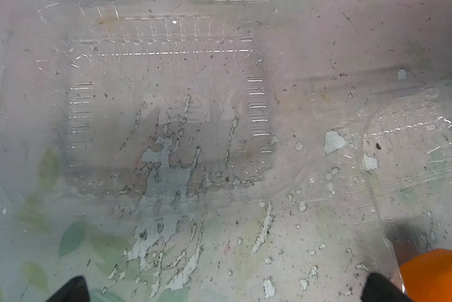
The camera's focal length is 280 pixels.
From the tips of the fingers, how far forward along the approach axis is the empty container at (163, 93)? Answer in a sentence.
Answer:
In the gripper's forward direction, the gap from the tips to the empty container at (163, 93) measures 0.167 meters.
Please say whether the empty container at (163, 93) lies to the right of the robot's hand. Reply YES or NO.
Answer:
NO
